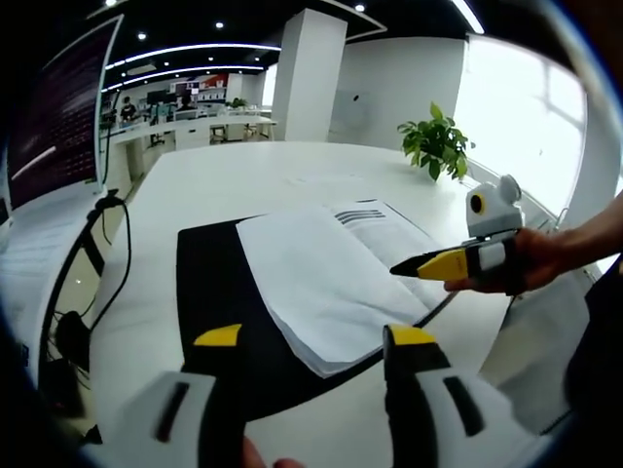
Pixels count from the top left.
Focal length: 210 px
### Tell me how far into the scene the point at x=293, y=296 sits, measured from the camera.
25.0 centimetres.

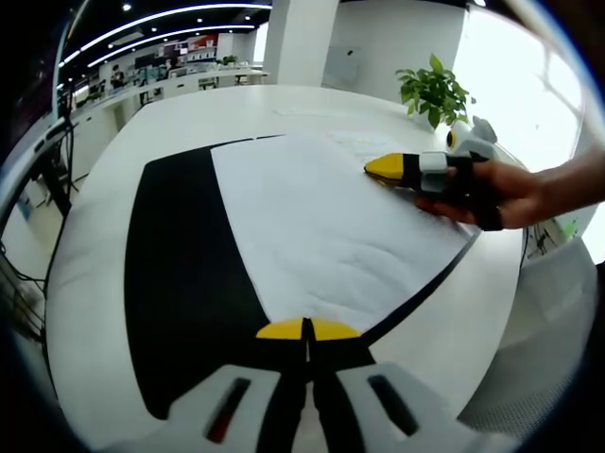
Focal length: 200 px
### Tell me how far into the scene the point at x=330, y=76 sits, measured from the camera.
275.5 centimetres.

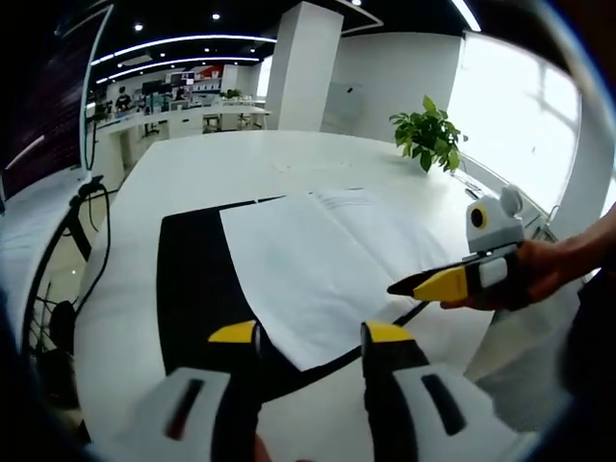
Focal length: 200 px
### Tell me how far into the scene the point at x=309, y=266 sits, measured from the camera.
26.9 centimetres.

